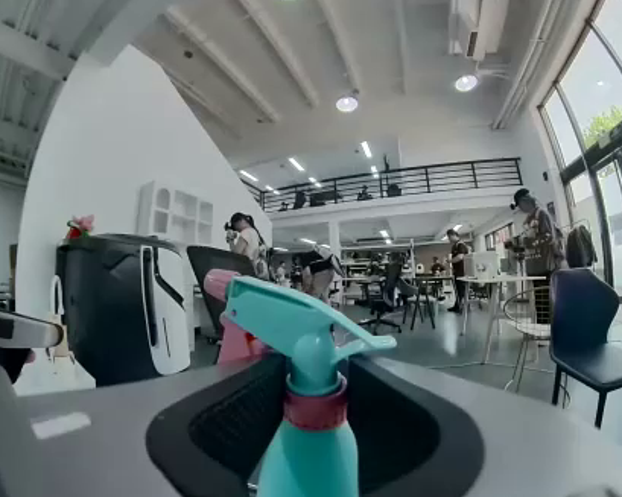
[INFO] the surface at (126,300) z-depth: 98 cm
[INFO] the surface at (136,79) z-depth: 190 cm
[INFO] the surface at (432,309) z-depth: 291 cm
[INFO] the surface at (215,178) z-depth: 322 cm
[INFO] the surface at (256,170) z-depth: 776 cm
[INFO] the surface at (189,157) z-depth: 276 cm
